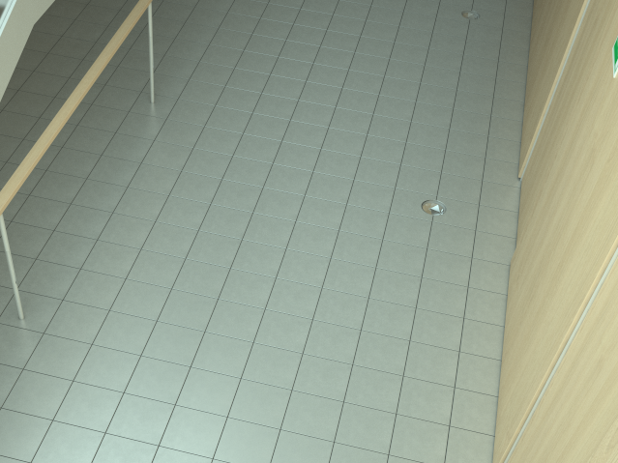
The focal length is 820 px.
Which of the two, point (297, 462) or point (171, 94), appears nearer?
point (297, 462)

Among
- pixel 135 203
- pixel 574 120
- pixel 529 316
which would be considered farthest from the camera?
pixel 135 203

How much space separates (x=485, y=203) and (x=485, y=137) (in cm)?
91

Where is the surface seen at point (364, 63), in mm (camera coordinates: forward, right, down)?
(8189, 474, -1438)

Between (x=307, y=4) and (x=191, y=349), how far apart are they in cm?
482

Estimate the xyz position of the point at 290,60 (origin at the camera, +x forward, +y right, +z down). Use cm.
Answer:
(810, -19, -146)

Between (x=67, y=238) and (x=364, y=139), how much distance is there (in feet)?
8.63

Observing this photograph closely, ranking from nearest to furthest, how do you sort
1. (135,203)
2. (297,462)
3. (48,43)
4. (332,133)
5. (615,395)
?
1. (615,395)
2. (297,462)
3. (135,203)
4. (332,133)
5. (48,43)

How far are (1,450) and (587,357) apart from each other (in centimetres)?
307

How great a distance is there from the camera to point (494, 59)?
27.8ft

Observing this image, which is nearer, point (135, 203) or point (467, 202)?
point (135, 203)

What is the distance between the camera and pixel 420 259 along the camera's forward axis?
609 cm

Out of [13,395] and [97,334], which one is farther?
[97,334]

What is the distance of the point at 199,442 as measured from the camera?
4.57 meters

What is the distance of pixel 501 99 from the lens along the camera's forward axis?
26.0ft

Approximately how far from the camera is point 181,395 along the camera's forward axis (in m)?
4.83

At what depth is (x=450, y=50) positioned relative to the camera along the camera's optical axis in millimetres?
8533

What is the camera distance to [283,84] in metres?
7.76

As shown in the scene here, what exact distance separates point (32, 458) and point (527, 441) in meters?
2.66

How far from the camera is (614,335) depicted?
3.28 metres

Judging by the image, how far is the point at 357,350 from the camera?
5301mm

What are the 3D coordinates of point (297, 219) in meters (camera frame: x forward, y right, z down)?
(6.30, -0.09, -0.07)

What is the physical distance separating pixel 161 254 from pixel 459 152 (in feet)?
8.95
